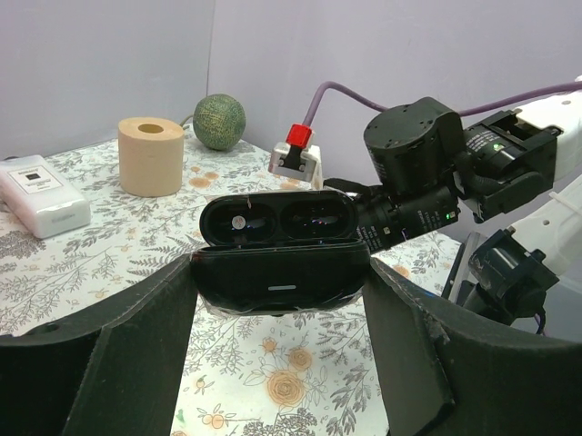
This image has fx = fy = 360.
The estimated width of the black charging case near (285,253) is 2.5 in.
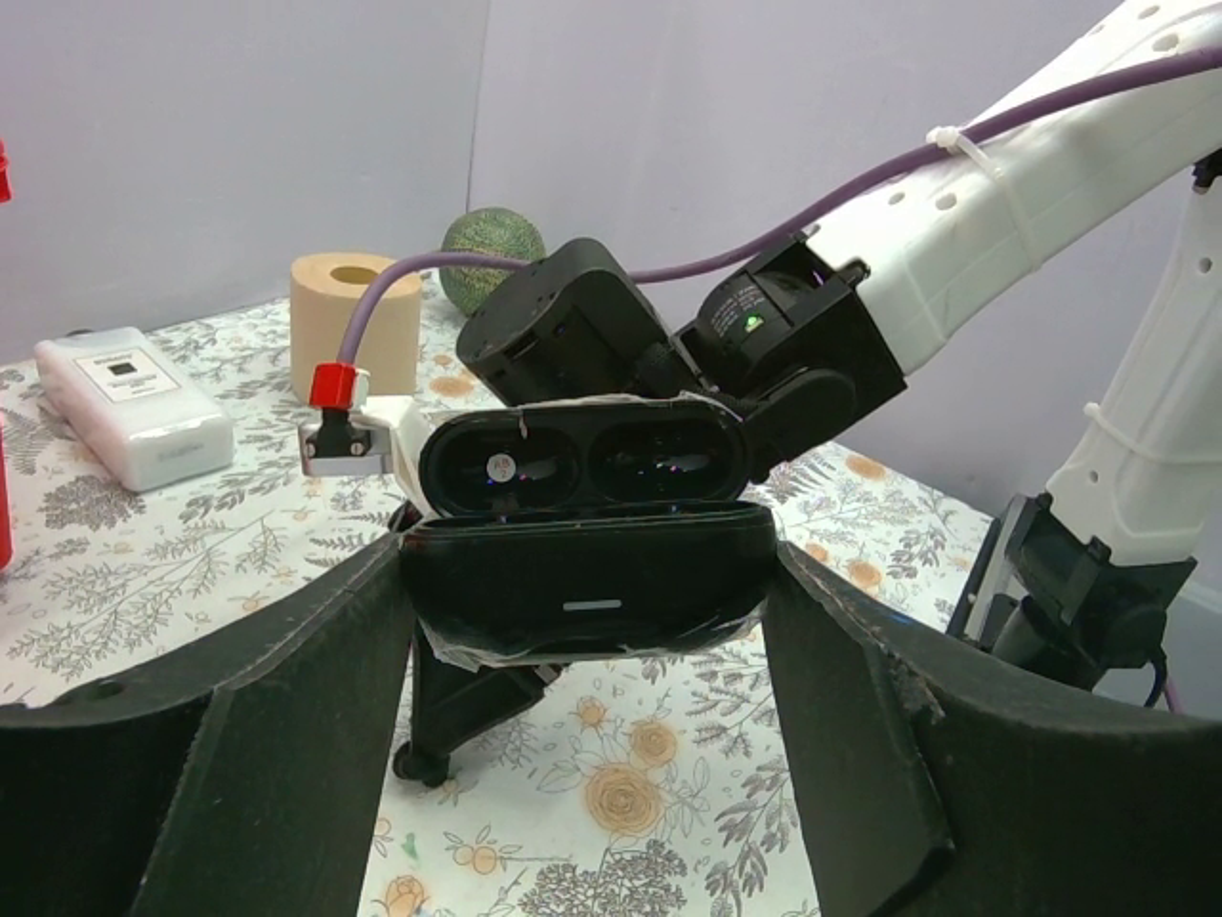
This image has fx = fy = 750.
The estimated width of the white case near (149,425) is 3.3 in.
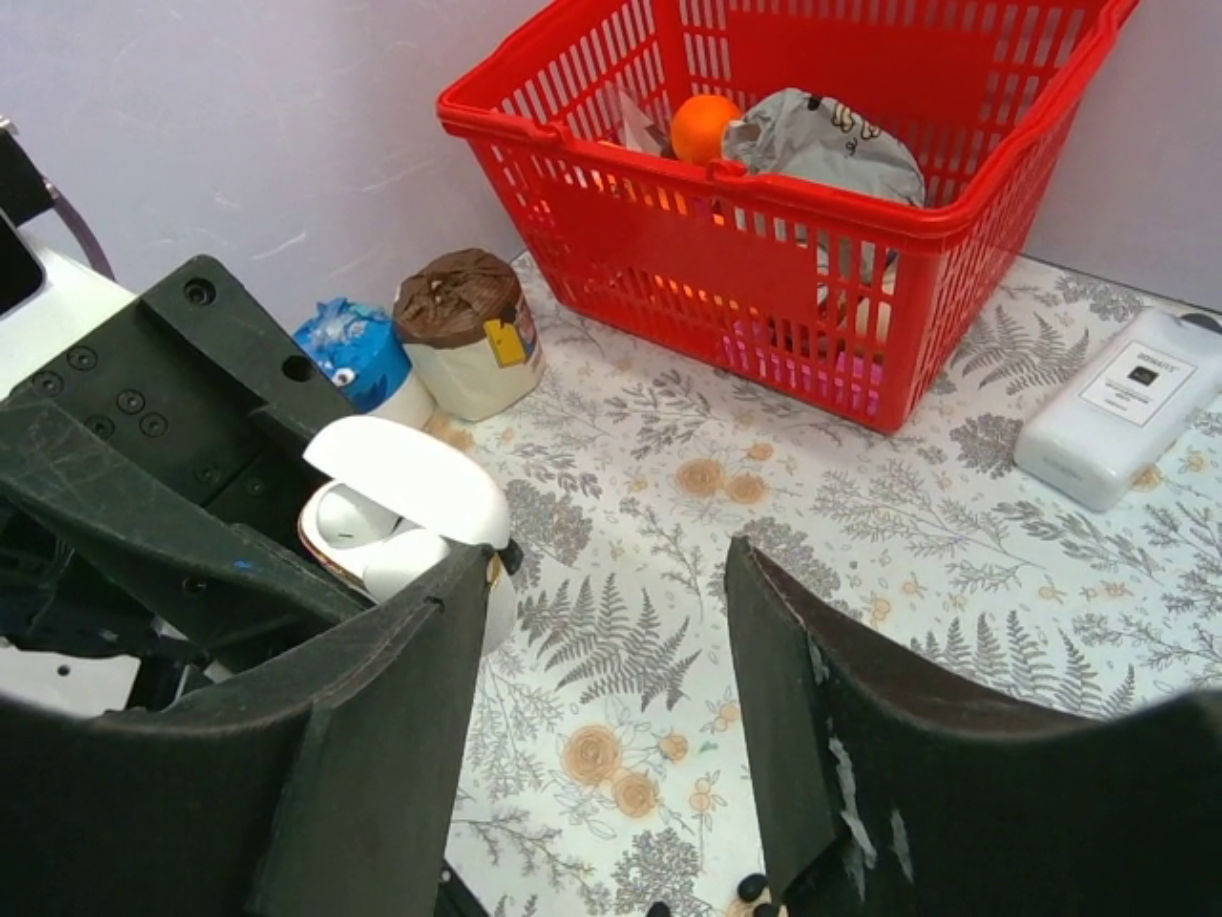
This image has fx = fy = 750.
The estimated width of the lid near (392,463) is 0.7 in.
